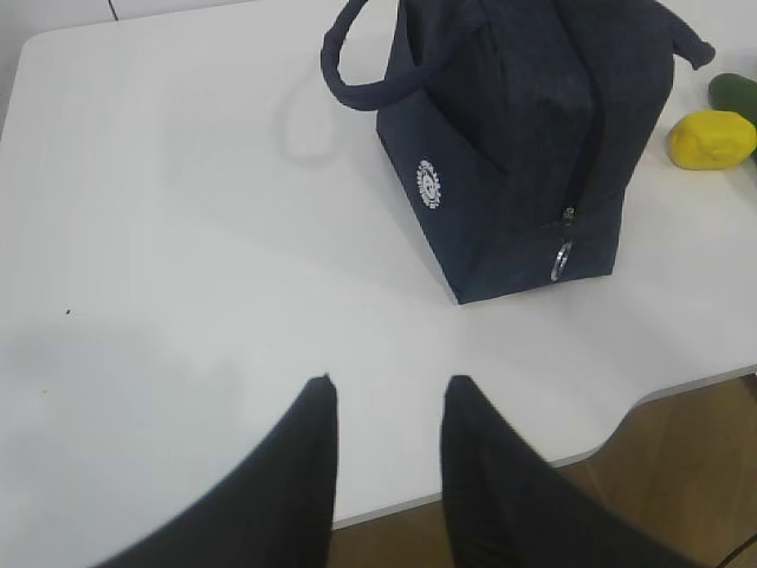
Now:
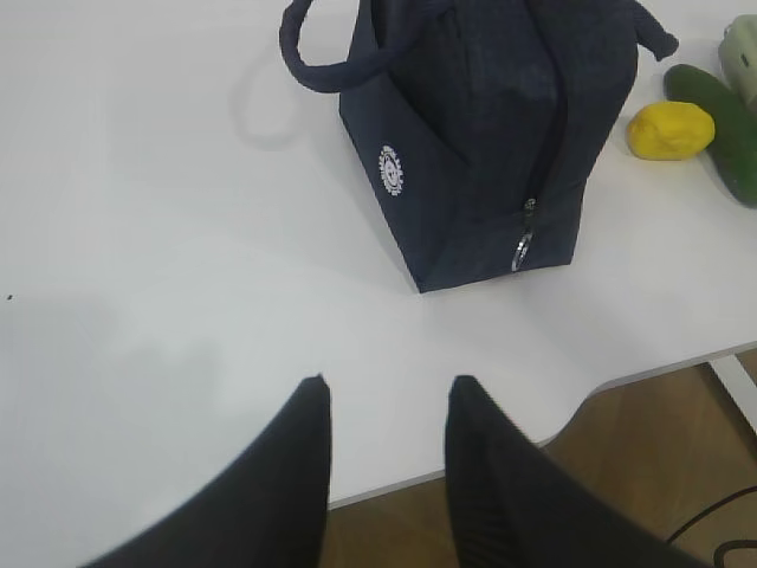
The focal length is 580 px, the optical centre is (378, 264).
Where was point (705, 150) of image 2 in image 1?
[749, 159]
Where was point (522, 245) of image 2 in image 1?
[561, 255]
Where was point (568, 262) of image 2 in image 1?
[608, 272]
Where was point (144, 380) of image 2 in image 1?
[193, 389]
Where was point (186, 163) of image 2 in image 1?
[231, 182]
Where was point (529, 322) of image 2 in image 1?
[570, 333]
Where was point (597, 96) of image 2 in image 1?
[634, 105]
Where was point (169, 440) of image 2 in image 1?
[217, 447]
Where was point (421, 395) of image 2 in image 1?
hidden
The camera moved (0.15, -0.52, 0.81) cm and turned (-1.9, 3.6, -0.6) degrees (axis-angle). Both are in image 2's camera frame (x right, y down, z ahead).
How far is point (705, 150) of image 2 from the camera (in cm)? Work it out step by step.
Same point in image 1: (749, 159)
Lens distortion: small
Without the rotation = (749, 159) rotated by (1.9, -3.6, 0.6) degrees = (703, 147)
Disparity in y = 147 - 150 = -3 px, too small to triangulate
Depth by eye ~ 53.6 cm
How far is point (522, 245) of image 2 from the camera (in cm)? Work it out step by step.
Same point in image 1: (561, 255)
Lens distortion: small
Without the rotation = (561, 255) rotated by (1.9, -3.6, 0.6) degrees = (522, 238)
Disparity in y = 238 - 245 = -7 px, too small to triangulate
Depth by eye ~ 40.7 cm
